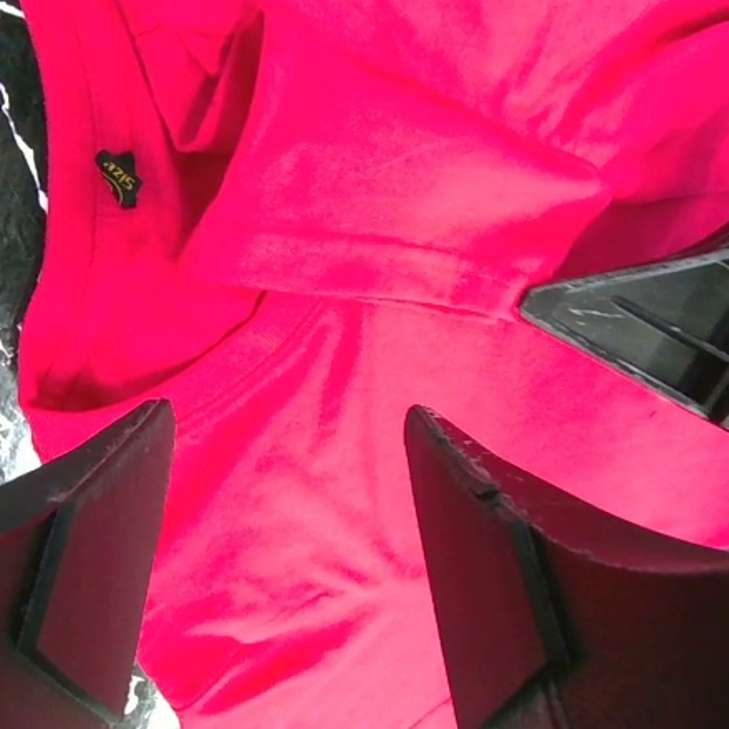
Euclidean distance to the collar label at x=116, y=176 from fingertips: 0.089 m
